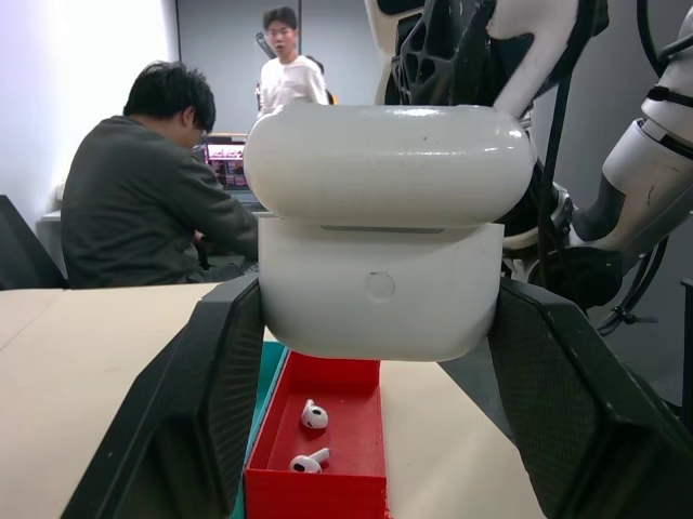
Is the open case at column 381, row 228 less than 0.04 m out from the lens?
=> No.
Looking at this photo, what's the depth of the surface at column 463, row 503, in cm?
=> The depth is 28.9 cm.
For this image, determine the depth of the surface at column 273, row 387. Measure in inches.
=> Estimated at 13.6 in.
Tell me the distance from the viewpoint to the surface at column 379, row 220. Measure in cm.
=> I'd say 7.9 cm.
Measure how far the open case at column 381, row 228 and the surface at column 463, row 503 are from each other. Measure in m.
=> Best guess: 0.277 m.
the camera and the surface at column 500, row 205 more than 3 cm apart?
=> Yes.
